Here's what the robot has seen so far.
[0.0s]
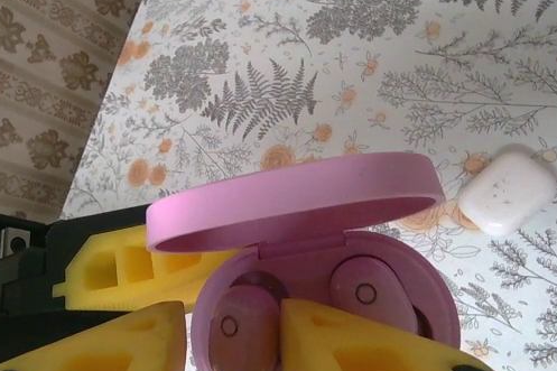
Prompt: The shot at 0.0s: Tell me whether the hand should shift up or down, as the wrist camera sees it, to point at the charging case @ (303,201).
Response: up

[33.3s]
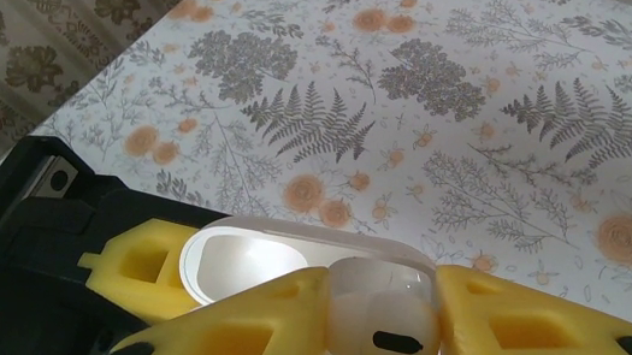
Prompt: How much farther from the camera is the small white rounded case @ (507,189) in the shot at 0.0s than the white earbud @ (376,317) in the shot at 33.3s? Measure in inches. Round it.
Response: 9

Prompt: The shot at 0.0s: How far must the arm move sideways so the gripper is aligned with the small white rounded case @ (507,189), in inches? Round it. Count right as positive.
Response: 8

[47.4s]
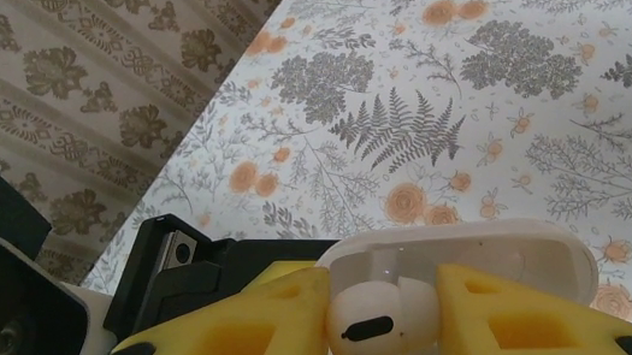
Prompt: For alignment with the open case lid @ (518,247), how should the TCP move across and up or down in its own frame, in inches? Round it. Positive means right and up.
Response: (1, 0)

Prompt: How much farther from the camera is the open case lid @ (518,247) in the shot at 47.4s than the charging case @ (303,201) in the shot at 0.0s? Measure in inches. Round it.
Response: 1

